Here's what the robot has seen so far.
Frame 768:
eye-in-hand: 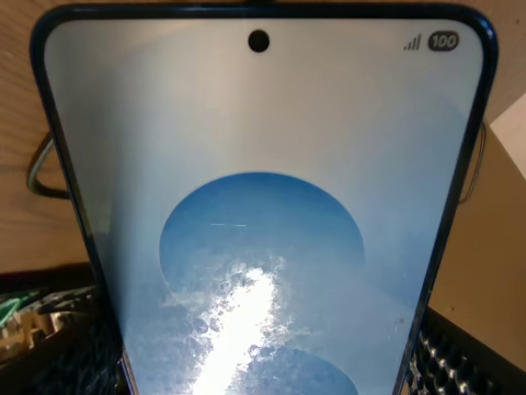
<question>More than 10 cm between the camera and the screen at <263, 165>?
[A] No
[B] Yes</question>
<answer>[A] No</answer>
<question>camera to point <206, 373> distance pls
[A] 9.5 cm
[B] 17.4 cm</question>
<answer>[A] 9.5 cm</answer>
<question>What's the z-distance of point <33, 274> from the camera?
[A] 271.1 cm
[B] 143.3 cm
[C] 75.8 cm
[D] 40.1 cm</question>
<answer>[D] 40.1 cm</answer>
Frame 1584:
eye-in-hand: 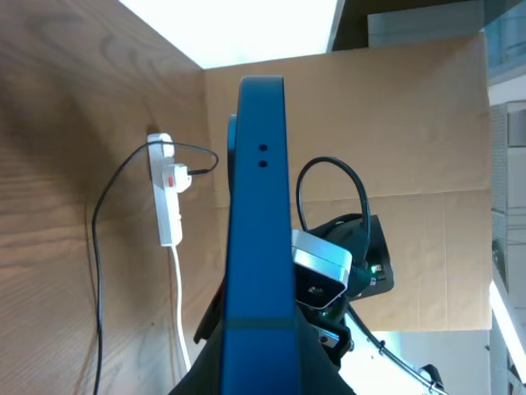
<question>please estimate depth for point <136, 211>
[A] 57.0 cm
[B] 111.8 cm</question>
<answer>[A] 57.0 cm</answer>
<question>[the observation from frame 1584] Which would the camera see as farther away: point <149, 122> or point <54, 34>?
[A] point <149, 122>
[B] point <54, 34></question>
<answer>[A] point <149, 122></answer>
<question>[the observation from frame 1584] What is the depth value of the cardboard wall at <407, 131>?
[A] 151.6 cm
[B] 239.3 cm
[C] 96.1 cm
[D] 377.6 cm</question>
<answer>[C] 96.1 cm</answer>
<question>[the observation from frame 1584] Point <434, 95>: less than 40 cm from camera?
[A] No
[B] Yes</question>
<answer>[A] No</answer>
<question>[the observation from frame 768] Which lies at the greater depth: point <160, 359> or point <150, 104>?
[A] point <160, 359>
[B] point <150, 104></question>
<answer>[A] point <160, 359></answer>
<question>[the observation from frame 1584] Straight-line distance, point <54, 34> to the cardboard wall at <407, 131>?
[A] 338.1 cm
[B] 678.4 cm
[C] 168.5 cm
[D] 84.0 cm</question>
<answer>[D] 84.0 cm</answer>
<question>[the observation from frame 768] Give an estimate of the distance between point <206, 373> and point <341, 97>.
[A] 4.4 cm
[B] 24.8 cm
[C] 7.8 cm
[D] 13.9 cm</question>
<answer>[C] 7.8 cm</answer>
